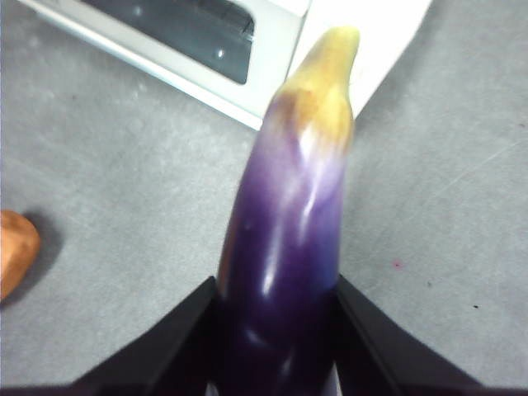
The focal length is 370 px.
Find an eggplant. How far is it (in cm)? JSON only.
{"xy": [277, 268], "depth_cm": 8.6}
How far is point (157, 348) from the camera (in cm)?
7.7
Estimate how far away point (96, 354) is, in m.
0.315
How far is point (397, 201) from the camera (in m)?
0.407
